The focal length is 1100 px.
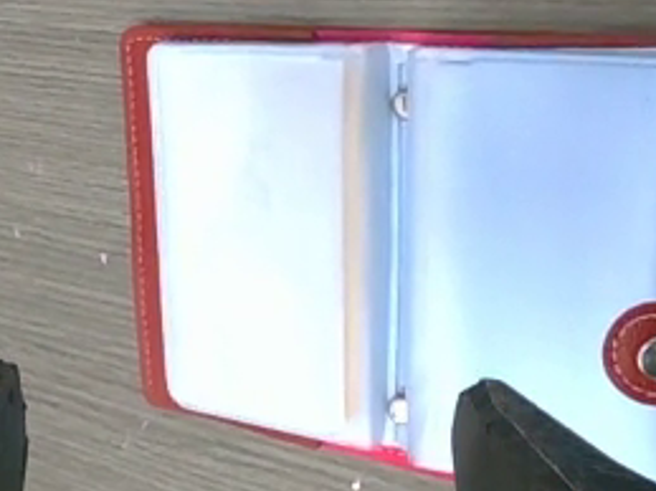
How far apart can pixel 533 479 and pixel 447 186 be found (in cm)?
13.5

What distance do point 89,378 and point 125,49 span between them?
102mm

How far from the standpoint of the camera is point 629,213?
0.712 ft

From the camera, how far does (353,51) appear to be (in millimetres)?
242

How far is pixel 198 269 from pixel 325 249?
0.126 feet

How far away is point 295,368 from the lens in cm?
26.9

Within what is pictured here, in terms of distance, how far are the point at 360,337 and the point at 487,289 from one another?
0.036 metres

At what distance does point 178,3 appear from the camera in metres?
0.273

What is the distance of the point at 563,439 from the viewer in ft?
0.386

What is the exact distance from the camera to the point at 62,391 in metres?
0.330

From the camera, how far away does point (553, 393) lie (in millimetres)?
235

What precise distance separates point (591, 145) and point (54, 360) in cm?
18.3

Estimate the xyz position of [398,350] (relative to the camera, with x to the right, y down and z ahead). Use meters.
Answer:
(0.016, 0.024, 0.254)

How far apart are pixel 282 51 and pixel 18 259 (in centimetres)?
12.2

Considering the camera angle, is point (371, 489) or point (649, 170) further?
point (371, 489)

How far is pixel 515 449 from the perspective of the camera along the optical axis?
11.5 centimetres

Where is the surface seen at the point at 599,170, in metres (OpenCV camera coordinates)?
(0.053, -0.014, 0.218)

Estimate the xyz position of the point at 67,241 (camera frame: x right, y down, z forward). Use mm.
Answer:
(-76, -1, 314)

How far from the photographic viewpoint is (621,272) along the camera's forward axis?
8.68 inches

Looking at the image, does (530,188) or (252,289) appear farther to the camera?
(252,289)
